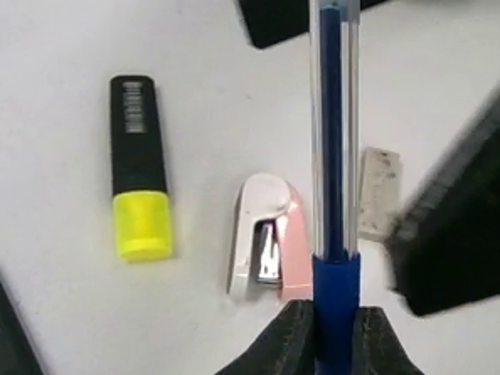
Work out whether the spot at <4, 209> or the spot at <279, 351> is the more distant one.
the spot at <4, 209>

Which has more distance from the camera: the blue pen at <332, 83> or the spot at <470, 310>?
the spot at <470, 310>

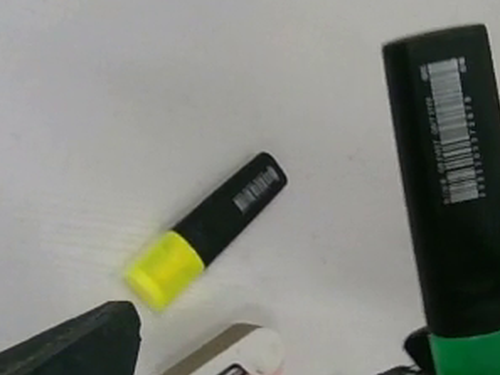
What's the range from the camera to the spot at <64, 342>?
0.12 m

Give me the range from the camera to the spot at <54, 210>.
0.32 m

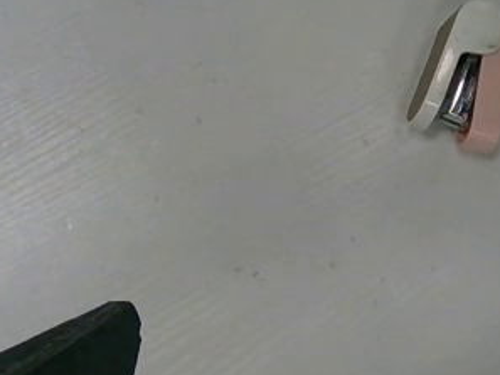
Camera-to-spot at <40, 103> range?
0.30 m

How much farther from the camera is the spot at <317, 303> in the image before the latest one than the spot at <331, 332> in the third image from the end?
0.25 m

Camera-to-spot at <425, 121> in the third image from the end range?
0.41 m

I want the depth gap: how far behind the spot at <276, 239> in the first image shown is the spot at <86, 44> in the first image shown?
0.06 m

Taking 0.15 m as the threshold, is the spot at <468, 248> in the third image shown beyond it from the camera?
yes

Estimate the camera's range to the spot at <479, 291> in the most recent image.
0.30 m

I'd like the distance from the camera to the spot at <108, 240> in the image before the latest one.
0.33 m

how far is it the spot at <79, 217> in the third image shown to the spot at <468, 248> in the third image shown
0.18 m

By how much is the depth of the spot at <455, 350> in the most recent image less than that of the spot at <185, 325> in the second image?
0.05 m

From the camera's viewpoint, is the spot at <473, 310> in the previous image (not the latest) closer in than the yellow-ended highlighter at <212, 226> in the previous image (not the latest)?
yes

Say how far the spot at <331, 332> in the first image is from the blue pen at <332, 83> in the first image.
0.05 m

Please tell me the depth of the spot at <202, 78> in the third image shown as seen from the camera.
0.31 m

